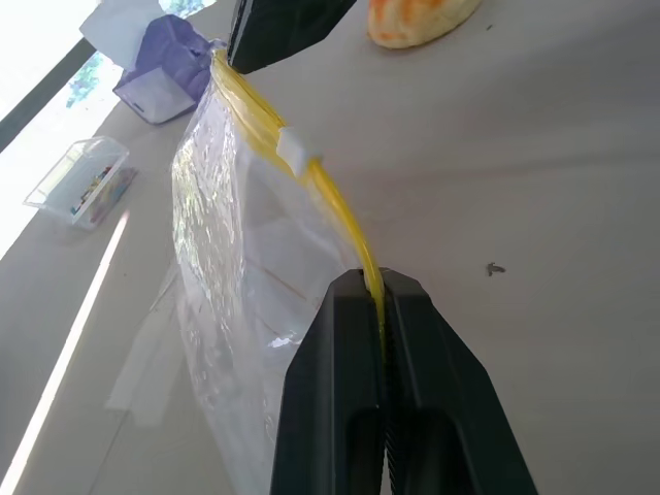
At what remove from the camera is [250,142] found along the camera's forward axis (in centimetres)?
11.9

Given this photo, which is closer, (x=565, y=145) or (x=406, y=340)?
(x=406, y=340)

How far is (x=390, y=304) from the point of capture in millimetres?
76

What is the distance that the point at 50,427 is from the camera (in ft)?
0.89

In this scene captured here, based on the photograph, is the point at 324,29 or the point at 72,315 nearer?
the point at 324,29

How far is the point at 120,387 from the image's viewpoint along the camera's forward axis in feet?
0.85

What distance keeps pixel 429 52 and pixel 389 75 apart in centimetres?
3.2

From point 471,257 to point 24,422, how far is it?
329 millimetres

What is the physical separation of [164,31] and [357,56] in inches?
10.06

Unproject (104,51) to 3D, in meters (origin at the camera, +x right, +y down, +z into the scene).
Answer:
(-0.240, -0.215, 0.425)

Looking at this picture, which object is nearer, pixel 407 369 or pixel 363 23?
pixel 407 369

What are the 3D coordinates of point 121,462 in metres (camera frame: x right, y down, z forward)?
(-0.115, 0.115, 0.220)

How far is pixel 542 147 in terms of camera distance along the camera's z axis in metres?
0.19

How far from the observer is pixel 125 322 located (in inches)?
11.69

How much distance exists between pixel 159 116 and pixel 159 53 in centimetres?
7.7

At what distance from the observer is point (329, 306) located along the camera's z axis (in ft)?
0.24

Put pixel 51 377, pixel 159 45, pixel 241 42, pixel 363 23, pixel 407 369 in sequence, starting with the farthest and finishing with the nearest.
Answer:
pixel 159 45 → pixel 363 23 → pixel 51 377 → pixel 241 42 → pixel 407 369

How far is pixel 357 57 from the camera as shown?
0.34 metres

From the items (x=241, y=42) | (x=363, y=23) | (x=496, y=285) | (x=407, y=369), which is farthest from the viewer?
(x=363, y=23)

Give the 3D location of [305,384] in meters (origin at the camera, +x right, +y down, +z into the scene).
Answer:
(-0.004, 0.021, 0.063)

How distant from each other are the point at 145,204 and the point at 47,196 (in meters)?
0.15

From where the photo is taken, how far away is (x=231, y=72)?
125 millimetres

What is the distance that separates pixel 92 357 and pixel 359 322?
0.29 m
